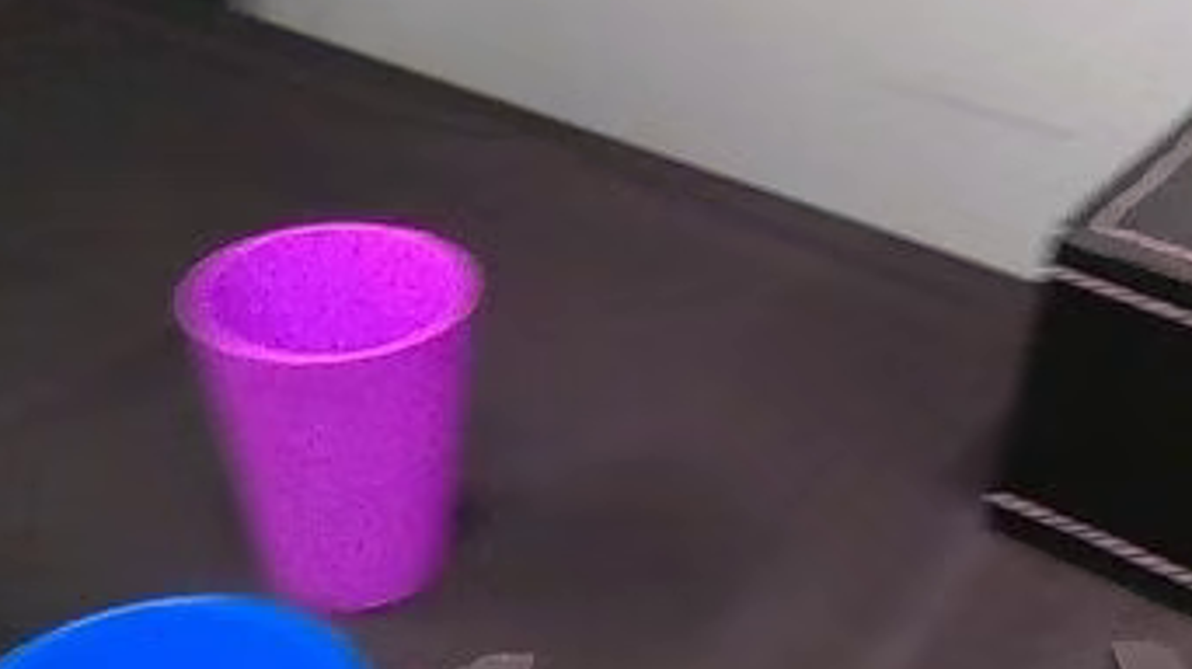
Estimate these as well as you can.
Query: Before I do anything, I need to know how wide the purple cup near x=346, y=304 is.
Result: 5.7 cm
Query: What is the real-world size of the purple cup near x=346, y=304 at its longest?
Result: 9.6 cm
Query: Can you tell how far the purple cup near x=346, y=304 is from the camera?
Result: 35.5 cm
